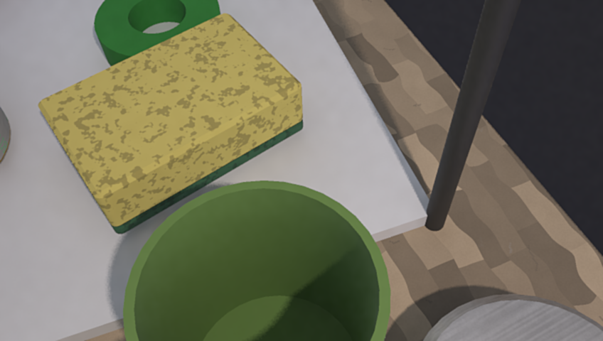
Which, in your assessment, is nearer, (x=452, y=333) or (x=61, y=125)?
(x=452, y=333)

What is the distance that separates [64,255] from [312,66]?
0.522 feet

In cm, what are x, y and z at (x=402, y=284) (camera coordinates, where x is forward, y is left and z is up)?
(24.9, -4.4, -4.9)

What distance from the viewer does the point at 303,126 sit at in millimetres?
291

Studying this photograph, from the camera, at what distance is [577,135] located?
58.1cm

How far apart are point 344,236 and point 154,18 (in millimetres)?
218

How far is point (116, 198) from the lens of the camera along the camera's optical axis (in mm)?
238

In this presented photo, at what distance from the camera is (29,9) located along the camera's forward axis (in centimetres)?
35.2

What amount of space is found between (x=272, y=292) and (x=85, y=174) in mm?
92

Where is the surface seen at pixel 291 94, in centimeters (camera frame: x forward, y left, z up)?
(26.4, 0.4, 3.5)

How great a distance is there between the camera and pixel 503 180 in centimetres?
27.9

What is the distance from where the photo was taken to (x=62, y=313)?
236 millimetres

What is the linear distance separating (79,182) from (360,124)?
5.52 inches

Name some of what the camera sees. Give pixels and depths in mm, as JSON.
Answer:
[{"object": "sponge", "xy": [174, 118], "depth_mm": 254}]

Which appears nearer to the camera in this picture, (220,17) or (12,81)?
(220,17)

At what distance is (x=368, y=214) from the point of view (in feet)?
0.85

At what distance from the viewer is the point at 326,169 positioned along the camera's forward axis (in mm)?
275

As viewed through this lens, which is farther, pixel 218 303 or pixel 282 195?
pixel 218 303
